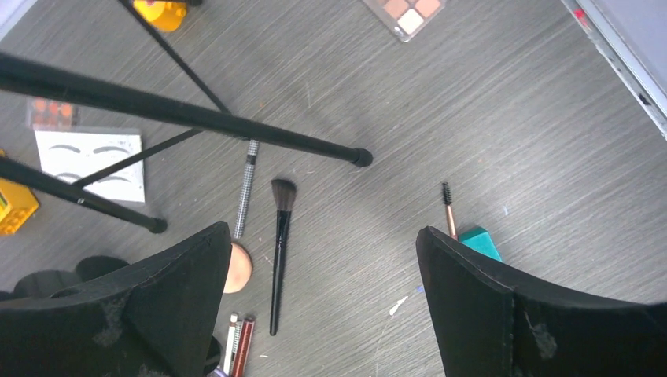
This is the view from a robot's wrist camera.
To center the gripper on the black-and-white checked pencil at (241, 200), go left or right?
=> left
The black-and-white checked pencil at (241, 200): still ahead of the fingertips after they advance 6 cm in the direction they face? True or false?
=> true
